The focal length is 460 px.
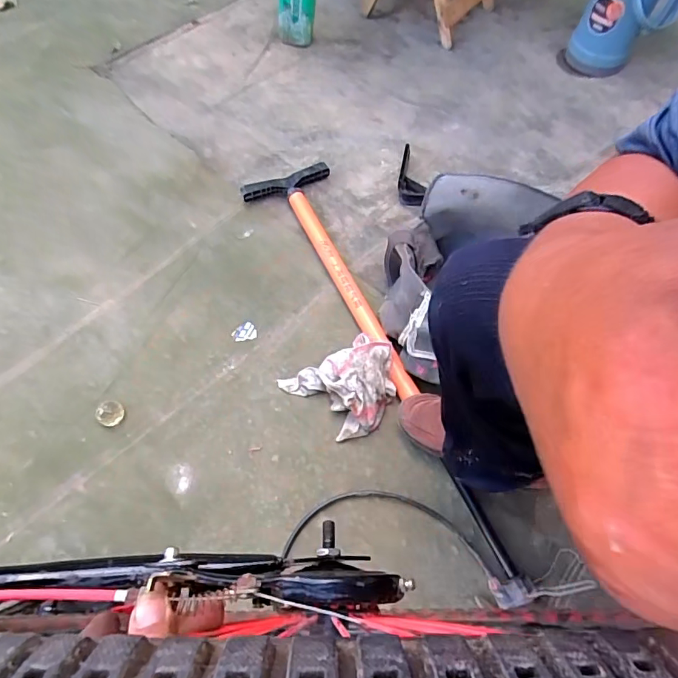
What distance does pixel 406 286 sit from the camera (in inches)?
28.76

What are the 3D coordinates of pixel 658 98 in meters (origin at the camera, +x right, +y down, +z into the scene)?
(0.911, -0.686, 1.312)

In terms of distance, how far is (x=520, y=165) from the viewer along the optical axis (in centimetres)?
109.5

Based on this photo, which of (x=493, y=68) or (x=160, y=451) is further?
(x=493, y=68)

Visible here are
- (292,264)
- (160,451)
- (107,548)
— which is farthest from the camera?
(292,264)

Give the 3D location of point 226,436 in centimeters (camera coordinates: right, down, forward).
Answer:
(-18.7, 16.3, 76.3)

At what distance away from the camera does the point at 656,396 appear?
7.5cm

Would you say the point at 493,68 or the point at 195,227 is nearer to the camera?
the point at 195,227

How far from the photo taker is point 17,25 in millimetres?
1344

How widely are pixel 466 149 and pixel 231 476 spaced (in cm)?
92.3

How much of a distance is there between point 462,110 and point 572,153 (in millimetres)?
296

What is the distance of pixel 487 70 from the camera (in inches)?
49.51

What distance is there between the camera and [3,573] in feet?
0.89

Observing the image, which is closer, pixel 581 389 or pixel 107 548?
pixel 581 389

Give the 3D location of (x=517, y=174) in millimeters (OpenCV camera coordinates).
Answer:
(414, -380, 1065)

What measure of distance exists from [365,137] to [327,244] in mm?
367

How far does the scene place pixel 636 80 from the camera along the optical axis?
1.27 metres

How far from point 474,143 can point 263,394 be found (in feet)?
2.67

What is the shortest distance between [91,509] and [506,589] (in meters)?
0.61

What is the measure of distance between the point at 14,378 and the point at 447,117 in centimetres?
111.4

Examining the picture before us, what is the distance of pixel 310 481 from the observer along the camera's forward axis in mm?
724

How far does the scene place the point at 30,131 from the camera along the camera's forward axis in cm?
108.0

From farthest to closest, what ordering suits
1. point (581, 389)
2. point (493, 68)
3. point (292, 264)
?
1. point (493, 68)
2. point (292, 264)
3. point (581, 389)
